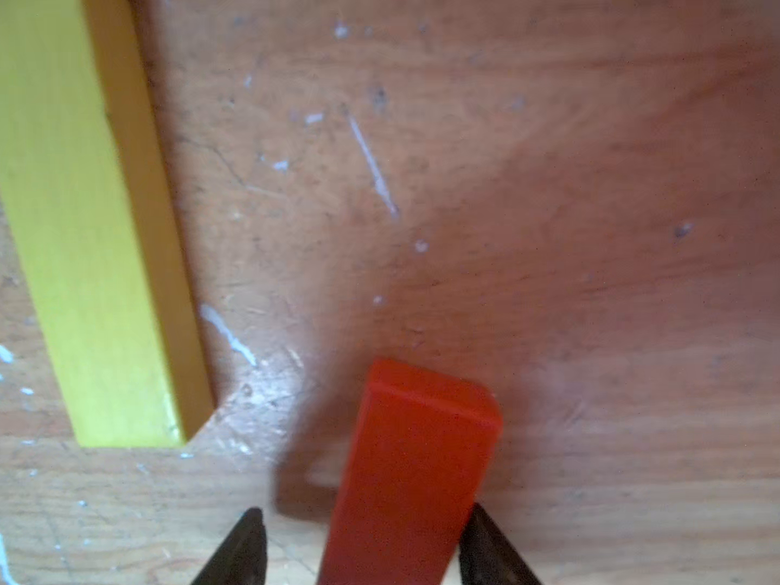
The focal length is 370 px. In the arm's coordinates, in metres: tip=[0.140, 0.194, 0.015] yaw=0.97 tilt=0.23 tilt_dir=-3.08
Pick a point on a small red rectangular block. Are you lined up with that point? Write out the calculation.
Small red rectangular block: at (411, 485)
Spot straight below the gripper: (365, 528)
Offset right in the picture ≈ 0.011 m
Offset up in the picture ≈ 0.020 m
Picture right, in the arm's axes = (cos(yaw), sin(yaw)) = (cos(0.97), sin(0.97)) = (0.565, 0.825)
Picture up, in the arm's axes = (-sin(yaw), cos(yaw)) = (-0.825, 0.565)
Move = offset right * picture right + offset up * picture up = 0.011 * (0.565, 0.825) + 0.020 * (-0.825, 0.565) = (-0.010, 0.020) m
Goal = tip + move = (0.140, 0.194) + (-0.010, 0.020) = (0.130, 0.214) m
Distance to move = sqrt((-0.010)^2 + 0.020^2) = 0.022 m
Lined up (within 0.02 m)? 0.022 >= 0.02, so no
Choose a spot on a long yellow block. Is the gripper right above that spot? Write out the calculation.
Long yellow block: at (77, 226)
Spot straight below the gripper: (365, 528)
Offset right in the picture ≈ -0.061 m
Offset up in the picture ≈ 0.071 m
Picture right, in the arm's axes = (cos(yaw), sin(yaw)) = (cos(0.97), sin(0.97)) = (0.565, 0.825)
Picture up, in the arm's axes = (-sin(yaw), cos(yaw)) = (-0.825, 0.565)
Move = offset right * picture right + offset up * picture up = -0.061 * (0.565, 0.825) + 0.071 * (-0.825, 0.565) = (-0.093, -0.010) m
Goal = tip + move = (0.140, 0.194) + (-0.093, -0.010) = (0.047, 0.184) m
Distance to move = sqrt((-0.093)^2 + (-0.010)^2) = 0.094 m
Lined up (within 0.02 m)? 0.094 >= 0.02, so no
